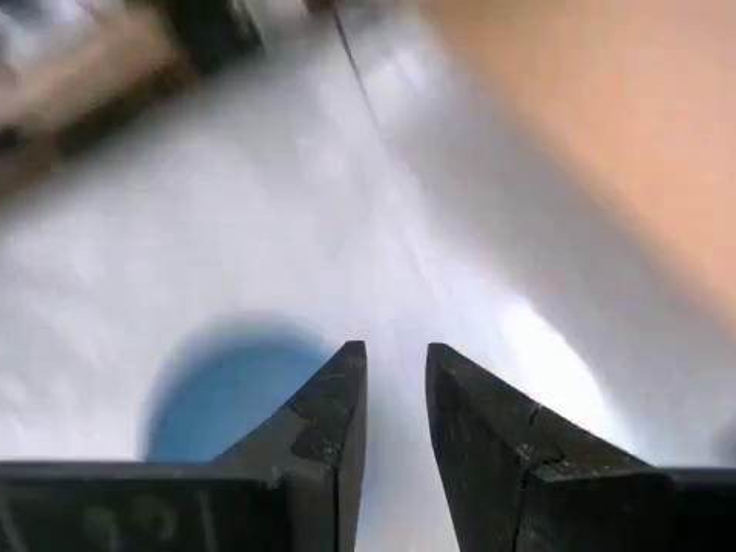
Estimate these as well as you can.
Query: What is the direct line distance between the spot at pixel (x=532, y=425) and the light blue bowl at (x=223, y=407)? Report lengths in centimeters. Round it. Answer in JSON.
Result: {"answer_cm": 36}
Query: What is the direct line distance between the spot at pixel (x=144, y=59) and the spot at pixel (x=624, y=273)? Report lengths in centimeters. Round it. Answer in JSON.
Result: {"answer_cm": 47}
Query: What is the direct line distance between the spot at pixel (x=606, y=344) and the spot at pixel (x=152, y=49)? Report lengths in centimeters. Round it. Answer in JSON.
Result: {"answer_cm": 48}
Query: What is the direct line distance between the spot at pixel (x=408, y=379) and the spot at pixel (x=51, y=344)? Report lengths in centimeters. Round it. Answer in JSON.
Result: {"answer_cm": 34}
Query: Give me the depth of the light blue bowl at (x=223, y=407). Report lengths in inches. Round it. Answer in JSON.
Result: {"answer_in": 16}
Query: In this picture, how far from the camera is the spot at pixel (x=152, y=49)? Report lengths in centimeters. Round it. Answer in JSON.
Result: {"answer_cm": 48}
